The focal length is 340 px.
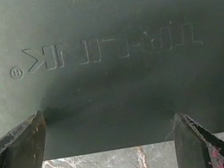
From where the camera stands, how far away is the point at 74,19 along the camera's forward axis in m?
0.142

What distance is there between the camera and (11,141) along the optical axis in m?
0.111

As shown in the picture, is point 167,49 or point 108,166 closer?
point 167,49

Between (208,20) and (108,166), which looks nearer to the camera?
(208,20)

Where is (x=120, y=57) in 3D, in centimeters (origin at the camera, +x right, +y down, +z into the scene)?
(0.4, -1.2, 14.8)

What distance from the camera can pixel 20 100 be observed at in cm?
15.2

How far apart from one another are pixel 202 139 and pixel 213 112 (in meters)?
0.050

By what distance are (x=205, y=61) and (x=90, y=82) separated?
2.07 inches

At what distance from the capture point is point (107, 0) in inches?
5.50

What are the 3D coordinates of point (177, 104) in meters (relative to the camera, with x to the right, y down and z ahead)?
(0.031, 0.010, 0.157)

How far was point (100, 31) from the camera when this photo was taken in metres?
0.144

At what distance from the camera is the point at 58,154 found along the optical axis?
0.163 m

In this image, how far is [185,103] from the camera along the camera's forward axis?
0.514 feet

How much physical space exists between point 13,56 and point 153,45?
0.061m

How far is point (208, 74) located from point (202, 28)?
0.022m

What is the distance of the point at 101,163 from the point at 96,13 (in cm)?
9.2

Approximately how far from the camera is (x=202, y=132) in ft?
0.397

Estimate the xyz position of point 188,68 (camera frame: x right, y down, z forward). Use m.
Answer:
(0.034, -0.007, 0.151)

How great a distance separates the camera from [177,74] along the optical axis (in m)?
0.152

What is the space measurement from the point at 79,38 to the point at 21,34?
2.5 cm
